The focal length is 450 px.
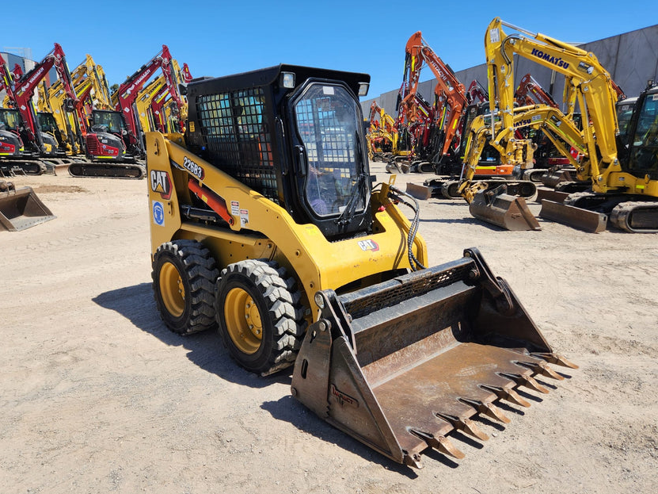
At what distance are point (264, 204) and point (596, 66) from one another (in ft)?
28.8

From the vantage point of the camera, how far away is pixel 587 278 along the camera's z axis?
6.01 m

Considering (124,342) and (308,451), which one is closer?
(308,451)

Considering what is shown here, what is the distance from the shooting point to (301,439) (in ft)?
9.31

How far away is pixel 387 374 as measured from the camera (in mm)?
3269

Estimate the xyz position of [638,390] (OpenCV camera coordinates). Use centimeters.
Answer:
(229, 106, 337)

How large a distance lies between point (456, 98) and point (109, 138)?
1394 cm

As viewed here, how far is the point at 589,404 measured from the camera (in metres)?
3.19

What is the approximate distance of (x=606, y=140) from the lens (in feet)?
31.0

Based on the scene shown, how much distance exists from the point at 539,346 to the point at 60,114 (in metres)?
23.1

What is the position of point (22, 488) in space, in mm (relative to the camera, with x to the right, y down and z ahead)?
(-1667, 1309, 2439)

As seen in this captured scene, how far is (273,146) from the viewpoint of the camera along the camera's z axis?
11.8 feet

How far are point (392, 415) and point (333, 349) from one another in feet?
1.86

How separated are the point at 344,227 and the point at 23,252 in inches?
249

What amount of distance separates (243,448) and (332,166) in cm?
230

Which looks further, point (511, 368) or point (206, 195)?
point (206, 195)

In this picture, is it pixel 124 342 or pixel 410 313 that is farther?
pixel 124 342

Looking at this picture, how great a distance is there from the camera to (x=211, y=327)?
4.55 m

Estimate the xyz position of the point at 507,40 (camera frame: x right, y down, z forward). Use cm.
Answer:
(405, -468, 1035)

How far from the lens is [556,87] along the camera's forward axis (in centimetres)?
2791

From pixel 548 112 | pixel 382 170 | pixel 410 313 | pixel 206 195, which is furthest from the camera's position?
pixel 382 170

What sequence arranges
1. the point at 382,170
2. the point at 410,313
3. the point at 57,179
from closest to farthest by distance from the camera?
the point at 410,313
the point at 57,179
the point at 382,170

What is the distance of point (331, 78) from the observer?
12.6ft
